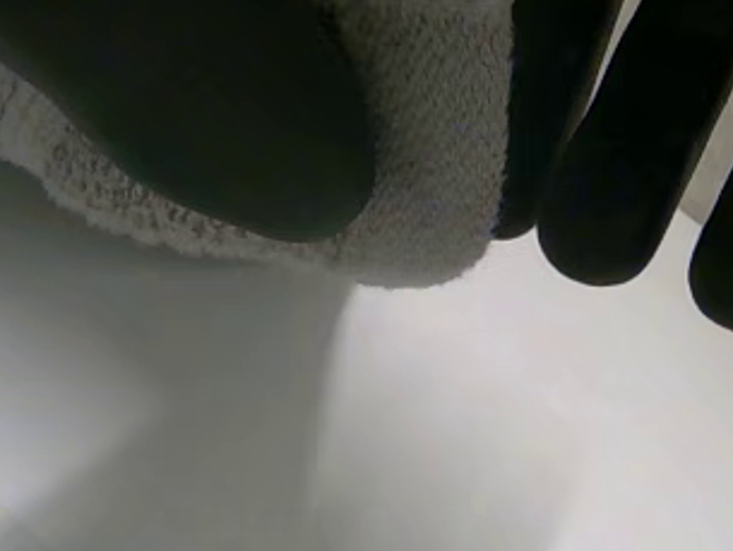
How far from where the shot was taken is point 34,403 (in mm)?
211

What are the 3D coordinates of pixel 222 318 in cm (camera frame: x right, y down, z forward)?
(-3.9, 1.2, 26.7)

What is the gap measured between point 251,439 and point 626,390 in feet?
0.62

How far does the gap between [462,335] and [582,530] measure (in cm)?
8.1

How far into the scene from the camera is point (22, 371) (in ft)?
0.71

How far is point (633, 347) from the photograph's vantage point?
0.41m

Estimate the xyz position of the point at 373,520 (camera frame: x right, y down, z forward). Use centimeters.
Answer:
(0.2, 6.2, 24.0)

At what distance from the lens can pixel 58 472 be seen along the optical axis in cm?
20.1

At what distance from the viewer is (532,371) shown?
34.2 cm

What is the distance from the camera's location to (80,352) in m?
0.23

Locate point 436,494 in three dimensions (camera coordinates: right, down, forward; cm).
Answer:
(2.0, 6.1, 26.1)

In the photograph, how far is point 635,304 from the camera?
0.45 meters

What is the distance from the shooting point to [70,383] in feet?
0.72

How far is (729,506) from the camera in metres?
0.35

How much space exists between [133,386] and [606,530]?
15.5cm

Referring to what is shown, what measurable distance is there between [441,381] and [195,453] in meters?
0.10
